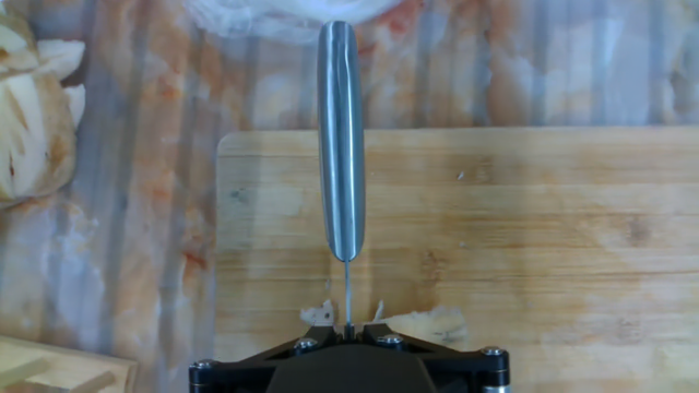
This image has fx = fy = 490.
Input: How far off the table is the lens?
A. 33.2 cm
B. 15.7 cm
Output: A
